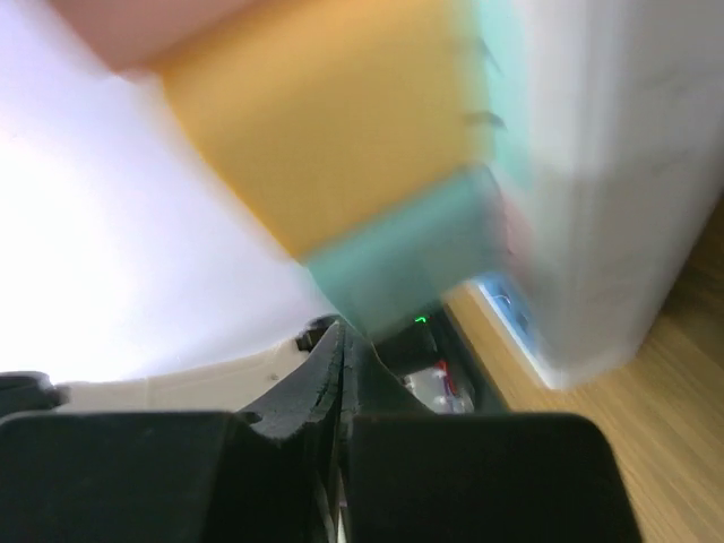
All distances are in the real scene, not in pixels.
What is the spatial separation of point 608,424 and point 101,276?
2.197 ft

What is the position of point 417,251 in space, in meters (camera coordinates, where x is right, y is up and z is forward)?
(0.012, 0.005, 0.100)

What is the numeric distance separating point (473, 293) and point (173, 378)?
249 millimetres

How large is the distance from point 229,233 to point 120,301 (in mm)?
197

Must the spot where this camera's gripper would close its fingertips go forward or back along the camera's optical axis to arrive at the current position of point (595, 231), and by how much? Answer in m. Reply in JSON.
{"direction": "back", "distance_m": 0.067}

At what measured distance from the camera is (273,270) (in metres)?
0.706

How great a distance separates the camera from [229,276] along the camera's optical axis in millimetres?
693

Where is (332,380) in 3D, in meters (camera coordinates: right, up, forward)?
(-0.007, -0.022, 0.095)

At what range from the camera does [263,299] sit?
0.733 meters

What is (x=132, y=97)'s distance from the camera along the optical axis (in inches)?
20.56

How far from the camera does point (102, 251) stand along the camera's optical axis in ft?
2.024

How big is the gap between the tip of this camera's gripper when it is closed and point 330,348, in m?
0.033

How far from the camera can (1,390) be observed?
305 millimetres

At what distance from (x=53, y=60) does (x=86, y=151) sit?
0.101m

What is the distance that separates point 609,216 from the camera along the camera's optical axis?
7.9 centimetres

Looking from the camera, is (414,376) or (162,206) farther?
(162,206)

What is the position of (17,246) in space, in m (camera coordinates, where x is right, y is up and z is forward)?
(-0.456, 0.038, 0.582)

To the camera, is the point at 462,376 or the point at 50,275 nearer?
the point at 462,376

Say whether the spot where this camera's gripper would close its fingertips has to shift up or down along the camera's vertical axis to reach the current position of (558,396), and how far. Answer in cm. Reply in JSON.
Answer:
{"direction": "down", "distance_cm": 3.3}

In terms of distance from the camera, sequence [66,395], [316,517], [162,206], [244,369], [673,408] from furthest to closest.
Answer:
[162,206], [244,369], [66,395], [673,408], [316,517]

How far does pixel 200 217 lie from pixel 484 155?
59.8 cm

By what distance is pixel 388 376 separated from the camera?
0.098 meters

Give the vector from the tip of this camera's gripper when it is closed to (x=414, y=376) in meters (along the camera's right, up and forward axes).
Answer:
(0.055, -0.081, 0.296)

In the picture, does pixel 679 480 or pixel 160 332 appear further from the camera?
pixel 160 332

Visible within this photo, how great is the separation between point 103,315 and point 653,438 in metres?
0.724

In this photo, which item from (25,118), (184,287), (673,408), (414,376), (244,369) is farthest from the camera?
(184,287)

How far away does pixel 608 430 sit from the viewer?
15.8 centimetres
